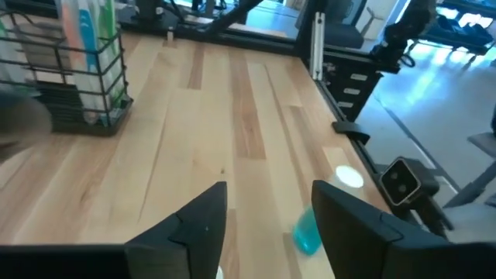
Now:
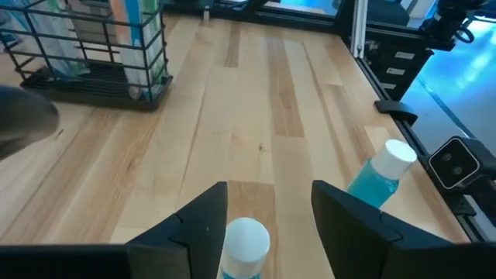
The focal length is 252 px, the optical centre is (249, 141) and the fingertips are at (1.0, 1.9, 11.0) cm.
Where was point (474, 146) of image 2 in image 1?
[415, 166]
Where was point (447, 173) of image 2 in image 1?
[395, 191]
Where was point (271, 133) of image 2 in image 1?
[233, 156]
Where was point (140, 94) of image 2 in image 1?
[97, 119]
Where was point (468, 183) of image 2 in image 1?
[412, 199]
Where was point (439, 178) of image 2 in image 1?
[388, 195]
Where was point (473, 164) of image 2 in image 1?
[414, 183]
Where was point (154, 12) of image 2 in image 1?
[112, 38]
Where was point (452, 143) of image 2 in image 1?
[398, 163]
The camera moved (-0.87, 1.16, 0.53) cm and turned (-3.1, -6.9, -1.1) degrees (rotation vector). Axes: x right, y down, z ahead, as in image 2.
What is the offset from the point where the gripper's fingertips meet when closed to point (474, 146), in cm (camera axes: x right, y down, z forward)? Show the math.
Same point in image 1: (415, 166)
Lens distortion: small
Corrected for the turn = (415, 166) rotated by (3.1, 6.9, 1.1) degrees = (461, 158)
Shift in x = 461 - 474 = -13 px
Pixels from centre = 461 - 249 = 212 px
Depth = (focal length * move right - pixels from centre * move ahead) / shift = (252 * (-0.87) - 212 * 0.53) / (-13) = (-219.24 - 112.36) / (-13) = -331.6 / (-13) = 25.5 cm
Right of the camera ≈ 23.1 cm
Down from the camera ≈ 0.5 cm
Offset = (right, down, depth) - fingertips = (23.1, 0.5, 25.5) - (1.0, 1.9, 11.0) = (22.1, -1.4, 14.5) cm
Between the fingers? no
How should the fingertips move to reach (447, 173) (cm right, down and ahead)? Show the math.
Same point in image 1: (395, 191)
Lens distortion: small, but the parallax is too slight for a reliable depth
Depth by eye ≈ 25.9 cm
Right of the camera ≈ 20.6 cm
Down from the camera ≈ 3.4 cm
Offset = (right, down, depth) - fingertips = (20.6, 3.4, 25.9) - (1.0, 1.9, 11.0) = (19.6, 1.5, 14.9) cm
Between the fingers? no
